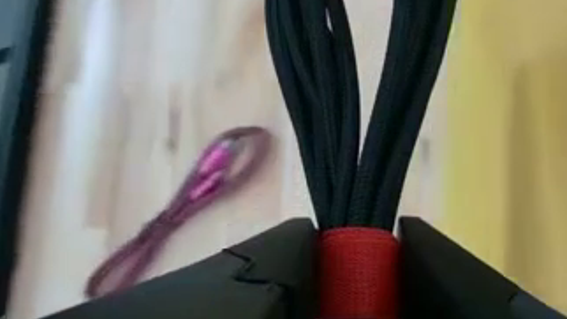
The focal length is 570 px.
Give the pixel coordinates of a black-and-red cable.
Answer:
[365,36]

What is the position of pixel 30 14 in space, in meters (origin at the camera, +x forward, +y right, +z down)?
(0.475, -0.210, -0.120)

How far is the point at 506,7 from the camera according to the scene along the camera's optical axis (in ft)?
0.874

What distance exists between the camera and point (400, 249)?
92mm

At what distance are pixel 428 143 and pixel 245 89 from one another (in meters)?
0.122

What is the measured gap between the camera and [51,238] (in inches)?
15.81

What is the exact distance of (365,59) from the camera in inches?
11.91

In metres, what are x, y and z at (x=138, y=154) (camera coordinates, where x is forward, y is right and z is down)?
(0.379, -0.095, -0.004)

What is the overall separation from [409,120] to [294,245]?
0.033 m

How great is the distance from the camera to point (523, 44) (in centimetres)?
25.7

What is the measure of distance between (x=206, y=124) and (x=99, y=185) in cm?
9.5

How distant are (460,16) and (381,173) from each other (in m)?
0.203

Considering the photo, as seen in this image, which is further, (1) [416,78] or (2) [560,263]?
(2) [560,263]

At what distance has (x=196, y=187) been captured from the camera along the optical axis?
0.334 m

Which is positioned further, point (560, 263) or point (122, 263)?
point (122, 263)

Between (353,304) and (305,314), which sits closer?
(305,314)

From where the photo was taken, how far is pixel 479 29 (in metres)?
0.271

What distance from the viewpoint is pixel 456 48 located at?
27.5 cm
